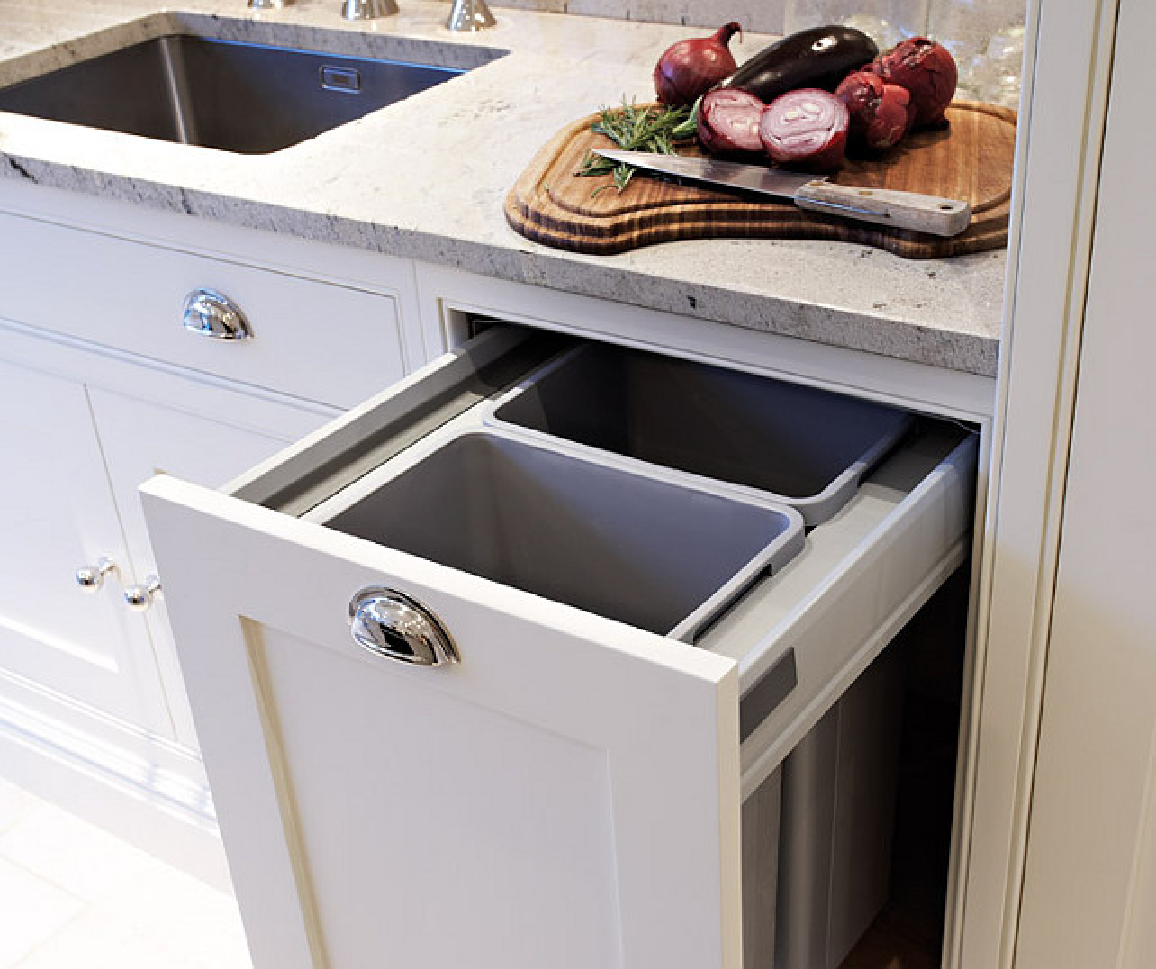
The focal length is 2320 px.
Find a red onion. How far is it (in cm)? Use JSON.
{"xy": [694, 65], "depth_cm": 213.2}
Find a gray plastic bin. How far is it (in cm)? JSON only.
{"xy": [580, 532], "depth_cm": 194.4}
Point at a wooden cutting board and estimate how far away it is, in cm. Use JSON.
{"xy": [748, 217], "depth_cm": 197.4}
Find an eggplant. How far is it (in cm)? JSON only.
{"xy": [803, 62], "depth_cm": 208.4}
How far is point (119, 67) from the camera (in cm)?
283.1
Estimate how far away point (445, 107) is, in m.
2.375
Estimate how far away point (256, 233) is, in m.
2.170
